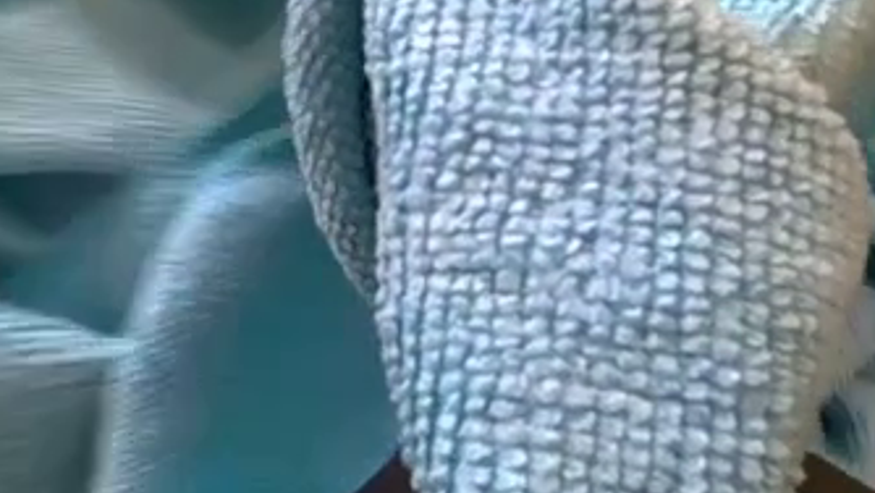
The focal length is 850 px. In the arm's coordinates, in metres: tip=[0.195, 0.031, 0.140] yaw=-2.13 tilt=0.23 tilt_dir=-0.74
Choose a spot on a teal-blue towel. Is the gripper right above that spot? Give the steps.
Teal-blue towel: at (567, 260)
Going straight down, the gripper lands at: (588, 380)
Gap right in the picture: about -0.008 m
Gap up in the picture: about 0.022 m
Picture right, in the arm's axes = (cos(yaw), sin(yaw)) = (cos(-2.13), sin(-2.13)) = (-0.531, -0.848)
Picture up, in the arm's axes = (-sin(yaw), cos(yaw)) = (0.848, -0.531)
Move = gap right * picture right + gap up * picture up = -0.008 * (-0.531, -0.848) + 0.022 * (0.848, -0.531) = (0.023, -0.005) m
Target = tip + move = (0.195, 0.031) + (0.023, -0.005) = (0.218, 0.026) m
Length of the move = sqrt(0.023^2 + (-0.005)^2) = 0.024 m
Lined up (within 0.02 m)? 0.024 >= 0.02, so no
